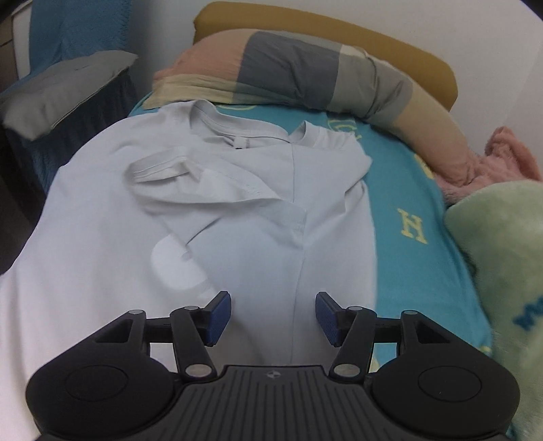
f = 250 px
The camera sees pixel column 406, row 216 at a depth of 274 millimeters.
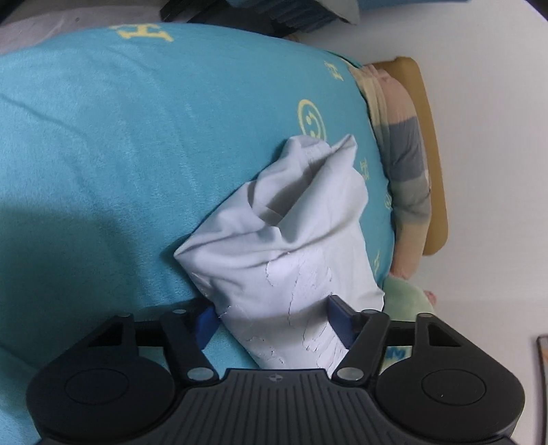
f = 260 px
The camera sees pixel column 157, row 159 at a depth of 123 millimeters.
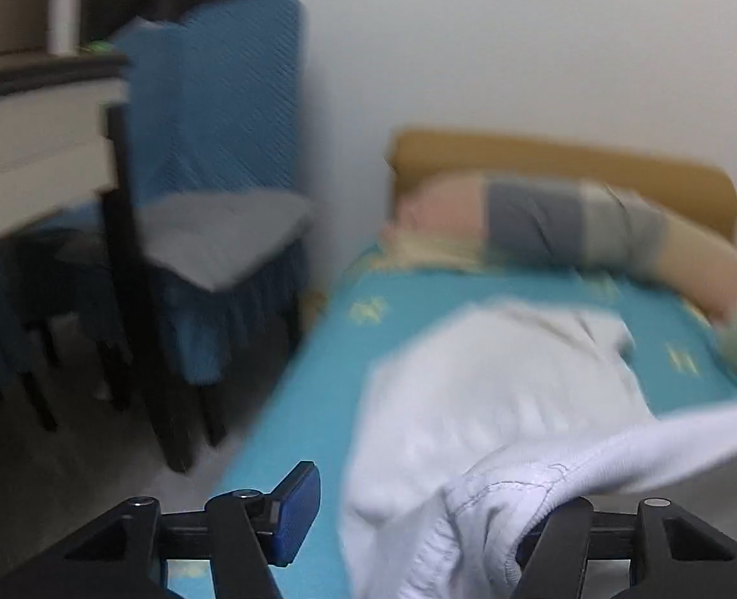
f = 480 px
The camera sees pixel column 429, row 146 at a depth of 993 millimeters.
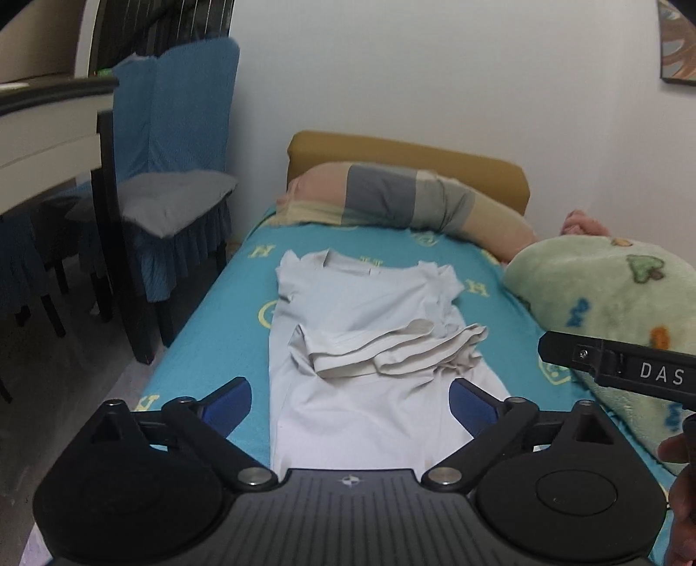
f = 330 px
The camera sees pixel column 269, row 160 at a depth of 1092 millimeters.
